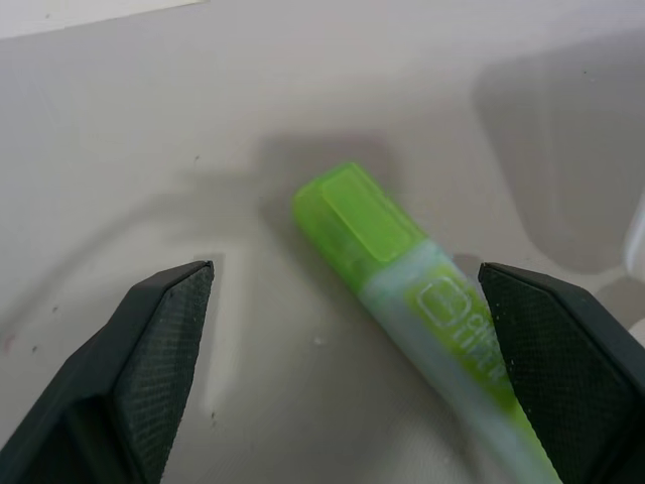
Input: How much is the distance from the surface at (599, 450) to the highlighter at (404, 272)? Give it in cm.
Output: Around 5.0 cm.
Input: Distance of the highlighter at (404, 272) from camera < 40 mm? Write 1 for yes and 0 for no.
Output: 0
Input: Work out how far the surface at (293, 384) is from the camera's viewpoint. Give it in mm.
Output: It's roughly 97 mm from the lens.
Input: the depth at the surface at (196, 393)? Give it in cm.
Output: About 9.5 cm from the camera.
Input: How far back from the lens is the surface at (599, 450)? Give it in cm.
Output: Maybe 6.1 cm.
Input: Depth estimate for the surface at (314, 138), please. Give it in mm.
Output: 137 mm from the camera.
